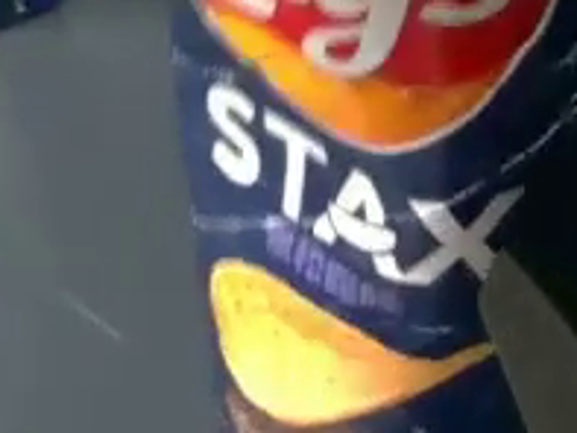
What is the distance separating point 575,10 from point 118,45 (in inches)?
11.00

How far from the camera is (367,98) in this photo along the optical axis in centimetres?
12.5

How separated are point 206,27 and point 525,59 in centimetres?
3.8

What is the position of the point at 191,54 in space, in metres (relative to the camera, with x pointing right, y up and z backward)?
(-0.014, 0.022, -0.134)

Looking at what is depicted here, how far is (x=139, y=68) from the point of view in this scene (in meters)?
0.369

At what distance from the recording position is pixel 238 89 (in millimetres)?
131

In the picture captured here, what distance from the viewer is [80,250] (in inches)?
12.16

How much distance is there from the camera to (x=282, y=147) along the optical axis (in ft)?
0.440

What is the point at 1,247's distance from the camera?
0.310 metres

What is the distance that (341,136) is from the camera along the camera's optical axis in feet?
0.426

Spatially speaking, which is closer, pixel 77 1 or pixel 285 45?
pixel 285 45

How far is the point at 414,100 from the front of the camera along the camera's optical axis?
0.409 ft

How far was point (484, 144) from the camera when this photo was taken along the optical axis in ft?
0.426

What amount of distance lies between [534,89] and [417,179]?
0.69 inches

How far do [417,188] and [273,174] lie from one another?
1.9cm

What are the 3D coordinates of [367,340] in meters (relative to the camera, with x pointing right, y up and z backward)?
(0.012, -0.020, -0.157)

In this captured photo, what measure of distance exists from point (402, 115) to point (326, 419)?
0.069 m

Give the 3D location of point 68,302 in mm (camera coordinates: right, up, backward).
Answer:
(-68, -27, -295)

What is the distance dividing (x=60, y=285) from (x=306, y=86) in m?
0.192
